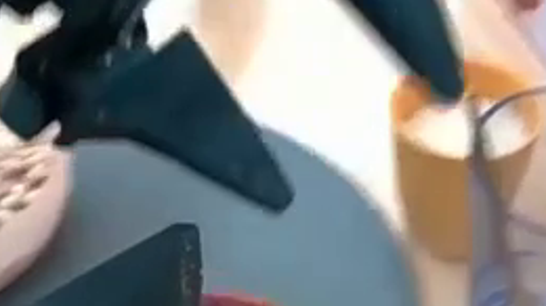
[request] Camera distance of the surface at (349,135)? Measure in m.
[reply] 0.486
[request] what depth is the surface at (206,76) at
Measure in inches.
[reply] 9.6
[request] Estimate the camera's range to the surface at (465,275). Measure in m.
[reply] 0.390
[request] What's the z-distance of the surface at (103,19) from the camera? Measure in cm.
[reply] 20.1
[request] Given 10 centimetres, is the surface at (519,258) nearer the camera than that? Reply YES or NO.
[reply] NO
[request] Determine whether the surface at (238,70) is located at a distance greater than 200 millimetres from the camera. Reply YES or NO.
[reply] YES
